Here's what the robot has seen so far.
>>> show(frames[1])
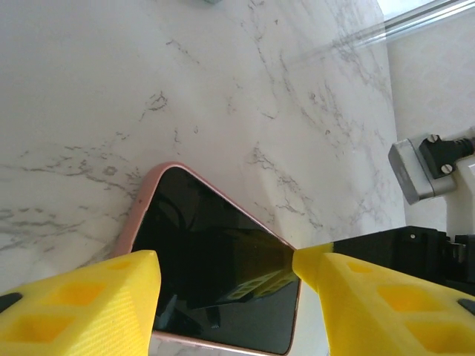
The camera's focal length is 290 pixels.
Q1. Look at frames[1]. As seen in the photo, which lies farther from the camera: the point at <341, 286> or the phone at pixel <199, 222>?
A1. the phone at pixel <199, 222>

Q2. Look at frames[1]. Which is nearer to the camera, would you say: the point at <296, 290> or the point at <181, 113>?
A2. the point at <181, 113>

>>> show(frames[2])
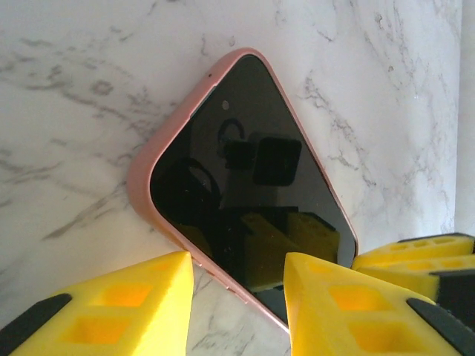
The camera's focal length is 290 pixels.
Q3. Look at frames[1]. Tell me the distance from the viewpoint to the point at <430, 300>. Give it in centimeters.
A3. about 6.3 centimetres

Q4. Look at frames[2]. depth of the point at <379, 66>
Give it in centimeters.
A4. about 23.4 centimetres

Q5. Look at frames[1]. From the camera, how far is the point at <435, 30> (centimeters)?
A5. about 67.0 centimetres

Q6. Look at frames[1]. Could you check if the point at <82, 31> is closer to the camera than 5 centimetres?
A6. nope

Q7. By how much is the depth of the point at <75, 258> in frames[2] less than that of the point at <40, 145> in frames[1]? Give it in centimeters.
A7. 2.8 centimetres

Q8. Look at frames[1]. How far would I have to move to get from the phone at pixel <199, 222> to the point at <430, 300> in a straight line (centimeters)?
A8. about 10.5 centimetres

